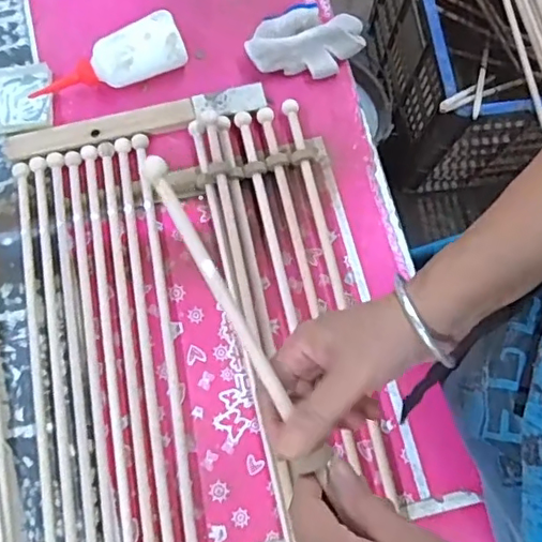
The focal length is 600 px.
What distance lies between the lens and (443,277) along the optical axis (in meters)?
0.355

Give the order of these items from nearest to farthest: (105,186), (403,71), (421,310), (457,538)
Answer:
1. (421,310)
2. (457,538)
3. (105,186)
4. (403,71)

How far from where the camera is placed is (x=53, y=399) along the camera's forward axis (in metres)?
0.606

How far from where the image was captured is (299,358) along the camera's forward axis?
391 mm

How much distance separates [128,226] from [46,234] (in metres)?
0.088

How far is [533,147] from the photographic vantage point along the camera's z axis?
110.6 cm

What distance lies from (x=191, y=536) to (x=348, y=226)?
34.3 centimetres

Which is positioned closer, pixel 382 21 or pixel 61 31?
pixel 61 31

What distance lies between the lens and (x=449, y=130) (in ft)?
3.413

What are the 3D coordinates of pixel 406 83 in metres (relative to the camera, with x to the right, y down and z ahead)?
(0.270, -0.375, 1.173)

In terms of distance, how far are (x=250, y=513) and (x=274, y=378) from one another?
255 mm

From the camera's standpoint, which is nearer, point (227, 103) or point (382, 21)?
point (227, 103)

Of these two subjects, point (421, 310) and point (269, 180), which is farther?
point (269, 180)

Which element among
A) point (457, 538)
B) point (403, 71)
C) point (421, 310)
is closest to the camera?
point (421, 310)

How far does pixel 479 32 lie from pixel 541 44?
0.320 metres

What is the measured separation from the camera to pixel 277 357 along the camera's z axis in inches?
15.69

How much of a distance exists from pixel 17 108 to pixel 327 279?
400 millimetres

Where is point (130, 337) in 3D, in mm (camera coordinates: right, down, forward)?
(-146, 69, 619)

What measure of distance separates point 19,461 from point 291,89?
1.586 feet

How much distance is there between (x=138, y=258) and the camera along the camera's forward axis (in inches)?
24.88

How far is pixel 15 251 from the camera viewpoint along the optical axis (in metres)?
0.636

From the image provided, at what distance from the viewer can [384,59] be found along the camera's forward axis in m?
1.273

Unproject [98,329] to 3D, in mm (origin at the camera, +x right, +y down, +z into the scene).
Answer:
(-180, 60, 621)
